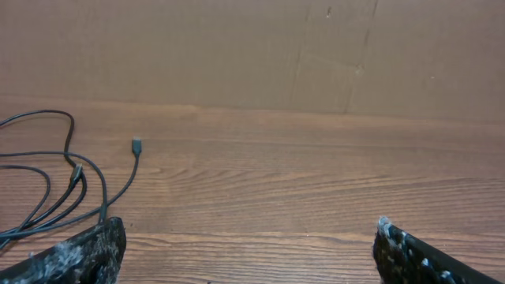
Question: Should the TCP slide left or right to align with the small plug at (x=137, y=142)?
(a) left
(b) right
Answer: (a) left

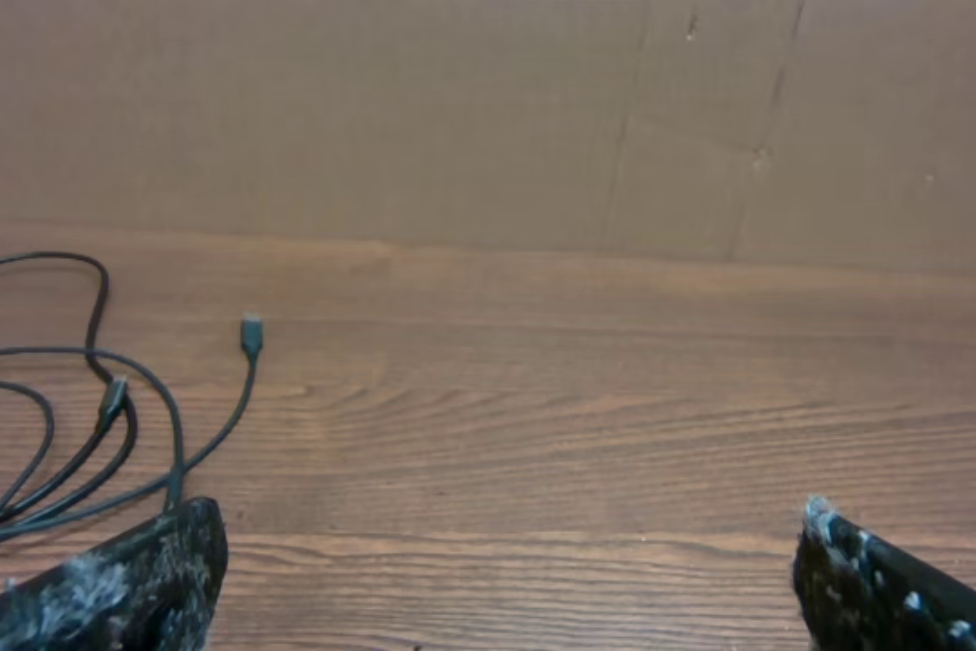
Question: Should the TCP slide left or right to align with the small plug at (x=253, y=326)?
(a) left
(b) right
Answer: (a) left

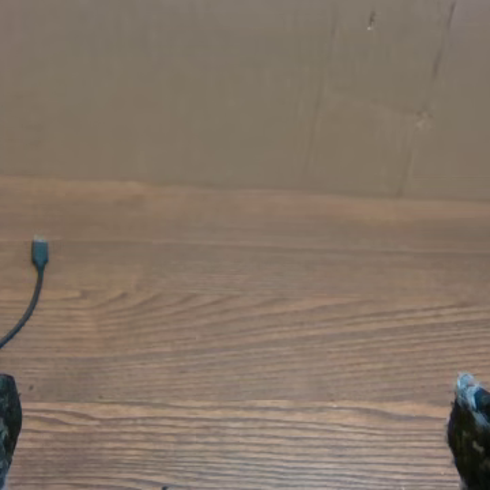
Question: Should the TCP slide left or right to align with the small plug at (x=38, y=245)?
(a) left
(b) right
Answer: (a) left

